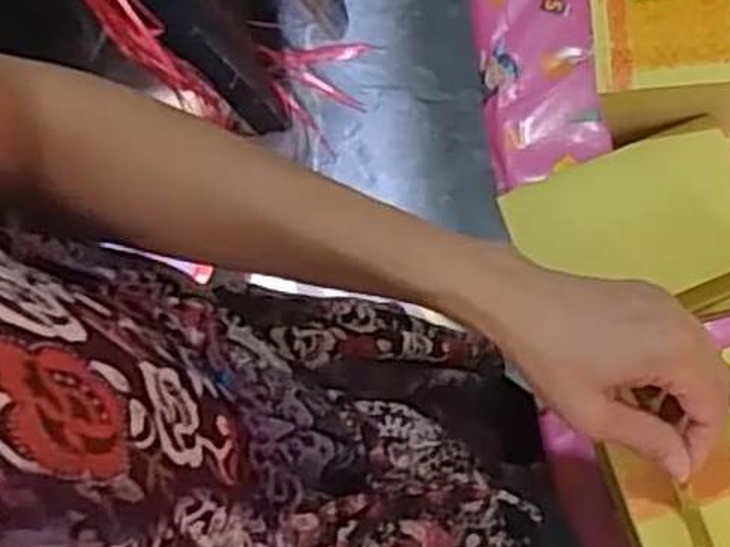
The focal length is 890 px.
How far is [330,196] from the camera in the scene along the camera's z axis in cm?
42.3

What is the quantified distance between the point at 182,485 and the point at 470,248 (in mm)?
177

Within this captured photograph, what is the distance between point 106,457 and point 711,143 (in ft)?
1.443

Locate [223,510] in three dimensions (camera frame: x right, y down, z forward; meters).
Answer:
(-0.039, 0.074, 0.314)

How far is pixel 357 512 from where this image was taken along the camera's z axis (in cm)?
40.6

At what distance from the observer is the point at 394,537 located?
16.25 inches

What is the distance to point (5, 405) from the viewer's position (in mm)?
245

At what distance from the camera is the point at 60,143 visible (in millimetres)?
417

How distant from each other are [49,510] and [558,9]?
1.808 ft

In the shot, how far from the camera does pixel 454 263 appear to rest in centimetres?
41.3

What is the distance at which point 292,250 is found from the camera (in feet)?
1.413

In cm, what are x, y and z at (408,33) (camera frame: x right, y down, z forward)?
(8.3, -42.4, 159.6)

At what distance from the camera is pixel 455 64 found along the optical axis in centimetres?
155.2

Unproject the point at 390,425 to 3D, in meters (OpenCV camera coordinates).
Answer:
(0.017, 0.075, 0.468)

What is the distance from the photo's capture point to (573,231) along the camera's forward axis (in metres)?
0.577
